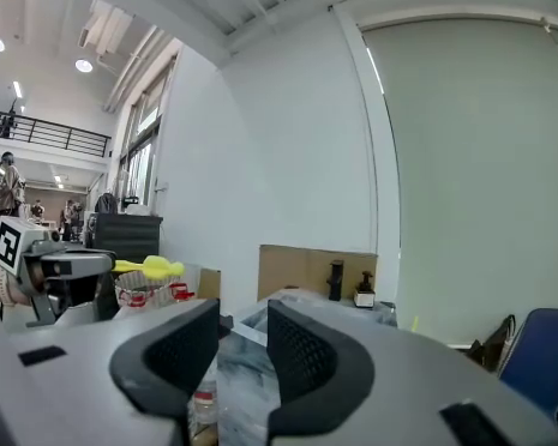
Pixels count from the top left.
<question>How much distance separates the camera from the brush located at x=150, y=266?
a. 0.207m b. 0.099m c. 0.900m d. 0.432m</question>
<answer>a</answer>
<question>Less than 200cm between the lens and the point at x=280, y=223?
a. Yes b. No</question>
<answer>a</answer>
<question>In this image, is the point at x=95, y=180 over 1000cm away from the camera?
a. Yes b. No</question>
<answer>b</answer>
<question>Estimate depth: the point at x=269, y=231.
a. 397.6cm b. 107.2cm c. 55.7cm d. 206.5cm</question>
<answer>b</answer>
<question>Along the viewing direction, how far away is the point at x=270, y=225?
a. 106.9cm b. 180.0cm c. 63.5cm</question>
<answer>a</answer>
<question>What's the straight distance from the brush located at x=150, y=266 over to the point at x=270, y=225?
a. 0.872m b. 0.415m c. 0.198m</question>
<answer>a</answer>
